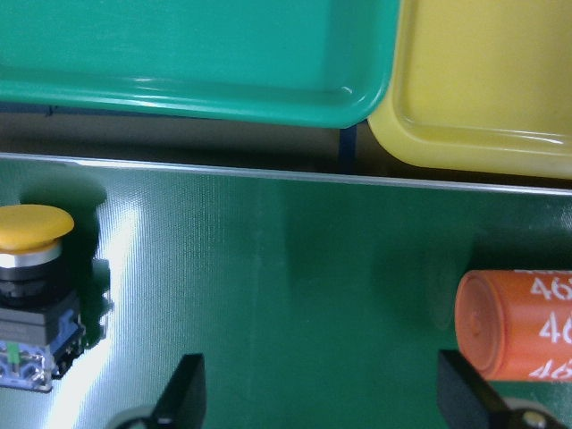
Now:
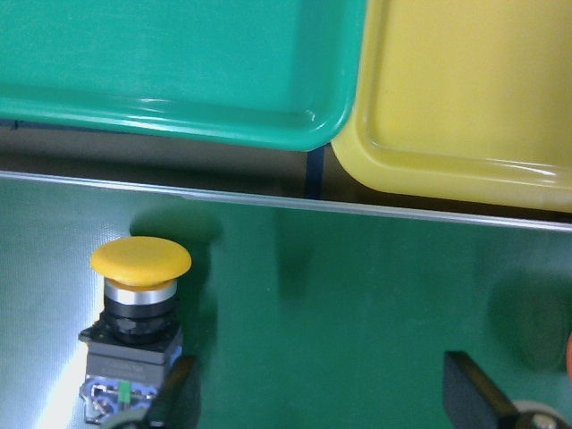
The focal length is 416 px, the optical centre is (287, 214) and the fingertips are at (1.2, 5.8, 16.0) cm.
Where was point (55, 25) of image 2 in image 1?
[89, 10]
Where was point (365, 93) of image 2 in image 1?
[398, 70]
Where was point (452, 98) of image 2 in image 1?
[483, 74]
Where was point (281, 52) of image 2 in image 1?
[315, 30]
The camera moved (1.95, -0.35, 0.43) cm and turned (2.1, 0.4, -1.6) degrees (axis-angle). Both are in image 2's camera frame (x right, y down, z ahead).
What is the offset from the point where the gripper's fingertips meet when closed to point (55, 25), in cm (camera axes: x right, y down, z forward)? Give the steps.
Same point in image 1: (89, 10)
Lens distortion: small
With the camera's turn undone = (89, 10) rotated by (-2.1, -0.4, 1.6) degrees = (94, 23)
Parallax in x = 94 - 55 = 39 px
Pixels from centre = 94 - 287 = -193 px
Depth = (focal length × move right - pixels from centre × move ahead) / parallax = (416 × 1.95 - (-193) × 0.43) / 39 = (811.2 - (-82.99)) / 39 = 894.19 / 39 = 22.9 cm
Right of the camera ≈ -12.9 cm
Down from the camera ≈ -10.5 cm
Offset = (right, down, depth) - fingertips = (-12.9, -10.5, 22.9) - (1.2, 5.8, 16.0) = (-14.1, -16.3, 6.9) cm
Would closing now pinch that exact spot? no
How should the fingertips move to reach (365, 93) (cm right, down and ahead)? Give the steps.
Same point in image 1: (398, 70)
Lens distortion: small
With the camera's turn undone = (398, 70) rotated by (-2.1, -0.4, 1.6) degrees = (397, 90)
Parallax in x = 397 - 365 = 32 px
Pixels from centre = 397 - 287 = 110 px
Depth = (focal length × move right - pixels from centre × move ahead) / parallax = (416 × 1.95 - 110 × 0.43) / 32 = (811.2 - 47.3) / 32 = 763.9 / 32 = 23.9 cm
Right of the camera = (x - centre x) × depth / focal length = (365 - 287) × 23.9 / 416 = 4.5 cm
Down from the camera = (y - centre y) × depth / focal length = (93 - 214) × 23.9 / 416 = -7.0 cm
Offset = (right, down, depth) - fingertips = (4.5, -7.0, 23.9) - (1.2, 5.8, 16.0) = (3.3, -12.8, 7.9) cm
Would closing now pinch that exact spot? no
